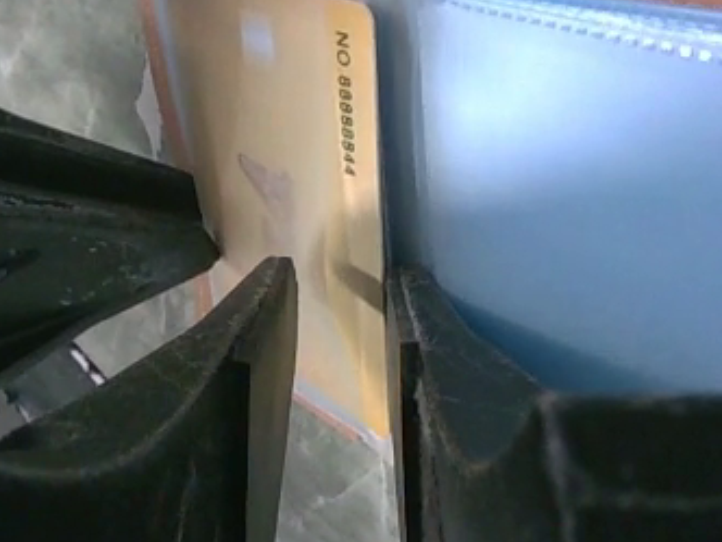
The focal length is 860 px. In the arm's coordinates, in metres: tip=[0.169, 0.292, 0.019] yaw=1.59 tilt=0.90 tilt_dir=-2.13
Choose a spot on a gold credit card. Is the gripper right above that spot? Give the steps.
Gold credit card: pixel (275, 64)
Spot straight below the gripper: (357, 269)
Error right in the picture ≈ -0.019 m
Error up in the picture ≈ 0.032 m
Picture right, in the arm's axes = (cos(yaw), sin(yaw)) = (cos(1.59), sin(1.59)) = (-0.019, 1.000)
Picture up, in the arm's axes = (-sin(yaw), cos(yaw)) = (-1.000, -0.019)
Move = error right × picture right + error up × picture up = -0.019 × (-0.019, 1.000) + 0.032 × (-1.000, -0.019) = (-0.032, -0.020) m
New position = tip + move = (0.169, 0.292) + (-0.032, -0.020) = (0.137, 0.272) m
Length of the move = √((-0.032)² + (-0.020)²) = 0.038 m
Lined up (within 0.02 m)? 0.038 ≥ 0.02, so no
